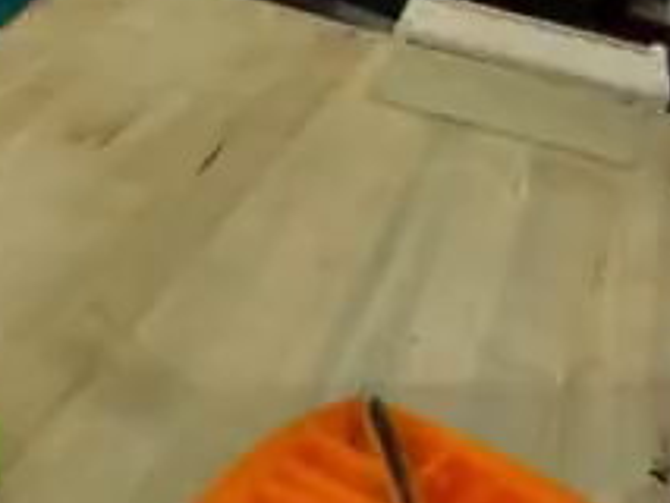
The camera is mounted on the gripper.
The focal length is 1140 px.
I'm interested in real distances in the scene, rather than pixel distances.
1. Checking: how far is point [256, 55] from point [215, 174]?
Just about 22.7 centimeters.
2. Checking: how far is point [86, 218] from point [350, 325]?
Just about 14.9 centimeters.
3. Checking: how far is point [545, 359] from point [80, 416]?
Just about 24.2 centimeters.
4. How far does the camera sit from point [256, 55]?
Depth: 88.4 centimeters.
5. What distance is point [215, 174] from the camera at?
Approximately 68.1 centimeters.
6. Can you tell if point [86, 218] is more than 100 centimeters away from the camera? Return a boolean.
False
